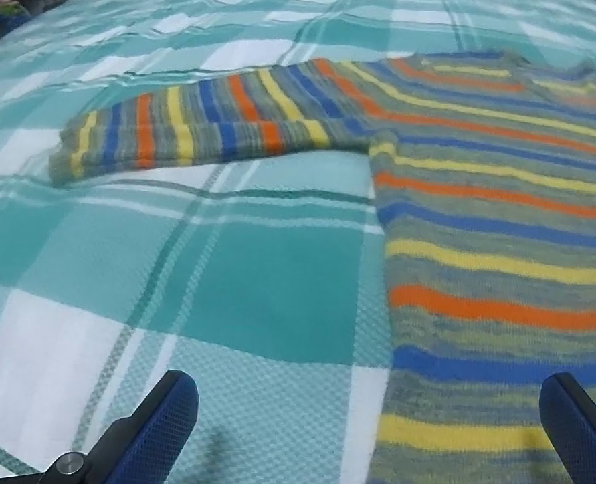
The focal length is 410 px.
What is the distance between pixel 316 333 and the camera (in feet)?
0.499

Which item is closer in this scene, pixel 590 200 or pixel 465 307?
pixel 465 307

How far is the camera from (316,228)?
194 millimetres

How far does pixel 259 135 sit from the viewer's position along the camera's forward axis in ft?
0.828

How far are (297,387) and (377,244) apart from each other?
0.076 meters

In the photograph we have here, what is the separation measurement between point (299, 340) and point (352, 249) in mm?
51

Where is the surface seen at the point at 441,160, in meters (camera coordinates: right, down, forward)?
(0.080, -0.047, 0.220)

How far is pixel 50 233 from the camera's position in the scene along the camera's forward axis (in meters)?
0.206

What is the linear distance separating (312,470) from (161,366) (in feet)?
0.224

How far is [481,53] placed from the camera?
0.332 metres

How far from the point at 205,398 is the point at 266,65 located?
294 millimetres

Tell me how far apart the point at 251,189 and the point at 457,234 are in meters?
0.110

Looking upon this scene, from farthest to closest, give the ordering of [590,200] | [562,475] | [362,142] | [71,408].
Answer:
[362,142] > [590,200] > [71,408] > [562,475]

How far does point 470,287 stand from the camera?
15.2cm

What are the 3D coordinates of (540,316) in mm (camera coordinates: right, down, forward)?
(94, 29, 138)

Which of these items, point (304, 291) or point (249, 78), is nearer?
point (304, 291)

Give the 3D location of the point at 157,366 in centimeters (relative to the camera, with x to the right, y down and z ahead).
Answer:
(-5.5, 4.6, 14.6)

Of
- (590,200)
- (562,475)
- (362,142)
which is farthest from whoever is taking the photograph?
(362,142)

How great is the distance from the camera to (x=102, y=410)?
132mm

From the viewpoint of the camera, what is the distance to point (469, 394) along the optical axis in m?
0.122

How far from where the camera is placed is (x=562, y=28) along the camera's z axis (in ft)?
1.508

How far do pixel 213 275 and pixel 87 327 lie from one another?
0.062 m

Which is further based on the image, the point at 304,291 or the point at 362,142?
the point at 362,142
